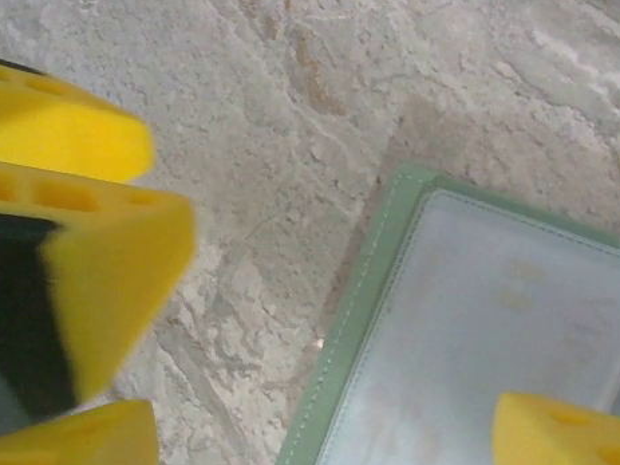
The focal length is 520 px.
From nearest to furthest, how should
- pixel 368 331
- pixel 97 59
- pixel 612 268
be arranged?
pixel 612 268, pixel 368 331, pixel 97 59

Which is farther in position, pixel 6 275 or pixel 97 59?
pixel 97 59

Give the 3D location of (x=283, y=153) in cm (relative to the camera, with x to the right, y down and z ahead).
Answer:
(-0.9, -2.6, 17.0)

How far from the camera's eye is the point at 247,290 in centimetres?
17.4

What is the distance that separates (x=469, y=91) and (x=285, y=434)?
11.5 cm

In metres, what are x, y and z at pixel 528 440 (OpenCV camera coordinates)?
(0.033, 0.031, 0.079)

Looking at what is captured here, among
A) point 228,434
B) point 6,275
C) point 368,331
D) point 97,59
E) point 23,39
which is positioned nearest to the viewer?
point 6,275

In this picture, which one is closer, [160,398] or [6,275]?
[6,275]

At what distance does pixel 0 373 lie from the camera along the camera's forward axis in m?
0.08

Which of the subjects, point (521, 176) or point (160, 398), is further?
point (160, 398)

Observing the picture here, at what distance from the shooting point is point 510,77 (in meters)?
0.13

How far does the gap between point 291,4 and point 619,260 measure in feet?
0.41

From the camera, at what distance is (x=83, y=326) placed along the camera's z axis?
0.285ft

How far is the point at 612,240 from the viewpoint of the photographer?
0.12 meters

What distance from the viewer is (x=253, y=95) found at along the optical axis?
17.8cm

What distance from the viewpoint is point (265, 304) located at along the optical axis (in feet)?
0.56

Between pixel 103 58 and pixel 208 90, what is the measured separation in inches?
2.52

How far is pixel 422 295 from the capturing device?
5.60 inches

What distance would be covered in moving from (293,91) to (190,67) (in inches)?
1.92

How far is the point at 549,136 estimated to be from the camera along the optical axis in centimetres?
12.8

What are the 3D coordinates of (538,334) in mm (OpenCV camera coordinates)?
(55, 25, 126)

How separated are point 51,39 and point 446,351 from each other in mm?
223

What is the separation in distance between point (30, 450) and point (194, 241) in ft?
0.17
